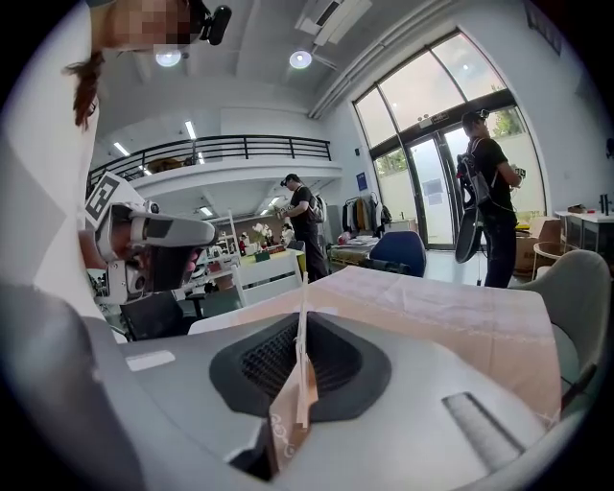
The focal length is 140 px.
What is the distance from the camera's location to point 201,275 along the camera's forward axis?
2986 millimetres

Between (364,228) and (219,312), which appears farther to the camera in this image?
(364,228)

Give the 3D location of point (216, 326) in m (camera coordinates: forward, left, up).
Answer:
(0.356, 0.272, -0.251)

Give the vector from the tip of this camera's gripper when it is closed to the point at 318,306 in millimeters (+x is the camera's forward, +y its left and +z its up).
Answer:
(296, -39, -133)

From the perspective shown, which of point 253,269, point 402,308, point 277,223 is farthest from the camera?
point 277,223

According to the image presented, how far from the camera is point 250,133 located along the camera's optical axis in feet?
10.625

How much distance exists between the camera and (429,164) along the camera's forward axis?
225.4 centimetres

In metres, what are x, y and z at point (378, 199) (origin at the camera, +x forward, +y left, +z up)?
(3.330, -1.784, 1.075)

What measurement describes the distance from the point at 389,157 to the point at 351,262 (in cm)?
274.4

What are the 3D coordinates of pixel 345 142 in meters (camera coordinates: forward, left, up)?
(3.614, -1.117, 2.901)

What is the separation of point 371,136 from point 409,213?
2293 millimetres

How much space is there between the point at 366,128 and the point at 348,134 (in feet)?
1.705

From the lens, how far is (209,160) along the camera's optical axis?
2887mm

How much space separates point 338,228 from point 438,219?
2.744m

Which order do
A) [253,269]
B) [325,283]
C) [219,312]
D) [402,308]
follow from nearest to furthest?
[402,308] → [325,283] → [253,269] → [219,312]

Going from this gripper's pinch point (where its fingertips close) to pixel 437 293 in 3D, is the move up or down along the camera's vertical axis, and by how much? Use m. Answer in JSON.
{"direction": "down", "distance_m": 0.082}

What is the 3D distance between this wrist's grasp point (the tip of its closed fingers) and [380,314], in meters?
0.289

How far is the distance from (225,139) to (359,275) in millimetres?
4325

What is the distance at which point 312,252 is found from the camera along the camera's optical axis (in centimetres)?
192.8

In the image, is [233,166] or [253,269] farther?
[233,166]

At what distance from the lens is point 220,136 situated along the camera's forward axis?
9.128 feet

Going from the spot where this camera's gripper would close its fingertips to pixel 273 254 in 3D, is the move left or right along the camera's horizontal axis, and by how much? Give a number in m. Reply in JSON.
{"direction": "left", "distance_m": 0.405}

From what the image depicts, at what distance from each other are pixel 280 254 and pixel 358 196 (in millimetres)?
3050

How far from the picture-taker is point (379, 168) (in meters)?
3.328

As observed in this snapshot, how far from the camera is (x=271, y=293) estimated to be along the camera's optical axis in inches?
30.50

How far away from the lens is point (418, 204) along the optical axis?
2.683 meters

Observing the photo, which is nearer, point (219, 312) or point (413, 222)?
point (219, 312)
